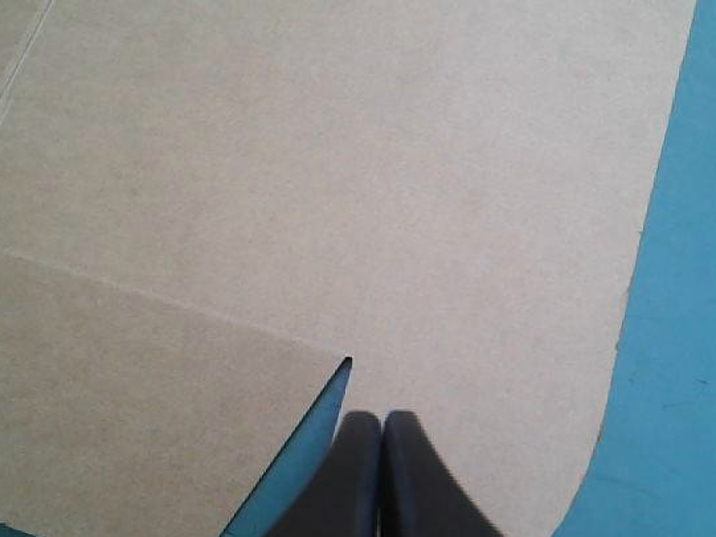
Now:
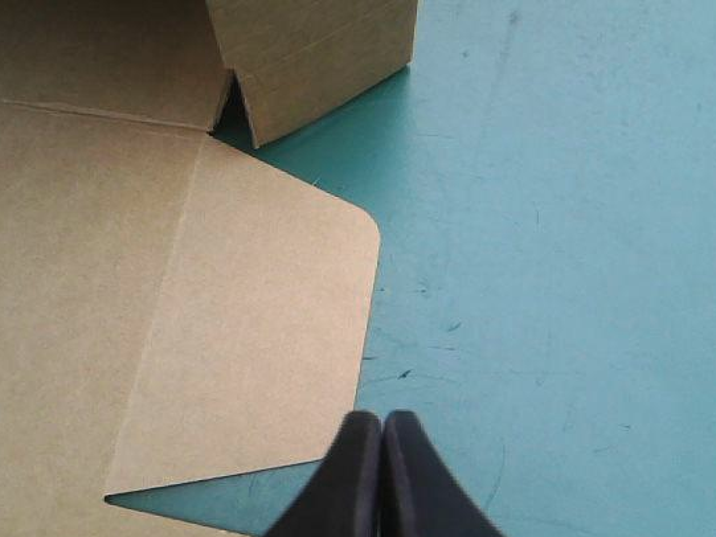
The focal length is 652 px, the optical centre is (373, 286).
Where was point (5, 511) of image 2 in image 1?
[9, 420]
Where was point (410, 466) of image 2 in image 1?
on the gripper
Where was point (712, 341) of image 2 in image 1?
out of view
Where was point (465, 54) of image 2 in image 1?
out of view
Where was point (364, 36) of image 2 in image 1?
out of view
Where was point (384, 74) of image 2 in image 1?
out of view
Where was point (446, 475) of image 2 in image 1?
on the gripper
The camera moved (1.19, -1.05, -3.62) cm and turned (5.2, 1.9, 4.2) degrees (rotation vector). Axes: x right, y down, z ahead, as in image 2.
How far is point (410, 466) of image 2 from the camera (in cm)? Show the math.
In image 1: it moves with the camera, so can't triangulate
Depth ≈ 9.6 cm
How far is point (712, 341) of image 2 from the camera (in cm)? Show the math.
In image 1: out of view, so can't triangulate
Depth ≈ 31.3 cm
